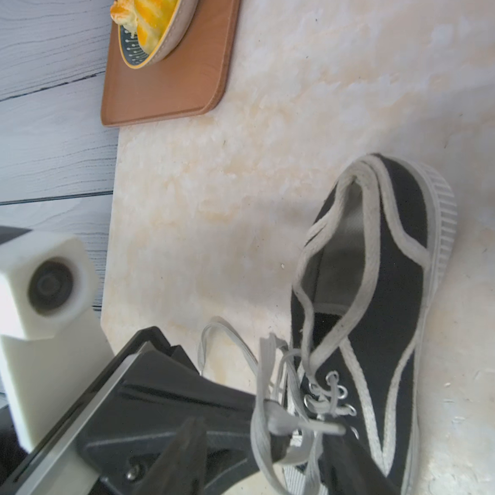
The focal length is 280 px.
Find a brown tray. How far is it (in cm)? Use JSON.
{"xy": [176, 89], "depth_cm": 37.9}
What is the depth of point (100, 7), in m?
0.492
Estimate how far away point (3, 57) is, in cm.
44.5
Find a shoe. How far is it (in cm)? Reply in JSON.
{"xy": [379, 239], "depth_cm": 13.3}
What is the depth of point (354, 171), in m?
0.132
